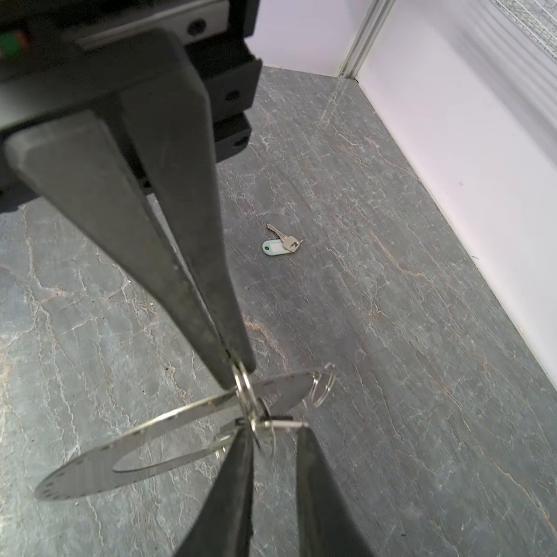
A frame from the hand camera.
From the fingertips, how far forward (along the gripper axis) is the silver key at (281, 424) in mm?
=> 8 millimeters.
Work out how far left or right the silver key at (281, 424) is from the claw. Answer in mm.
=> 4 millimeters right.
